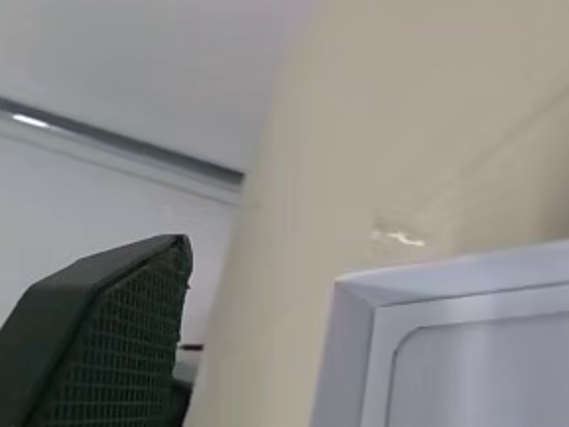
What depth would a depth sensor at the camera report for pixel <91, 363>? 7.3 cm
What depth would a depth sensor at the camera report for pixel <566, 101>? 25.1 cm
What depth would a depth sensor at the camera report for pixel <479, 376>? 21.7 cm
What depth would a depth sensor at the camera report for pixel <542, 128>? 25.9 cm
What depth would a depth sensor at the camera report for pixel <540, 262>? 20.4 cm
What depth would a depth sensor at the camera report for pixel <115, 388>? 7.7 cm
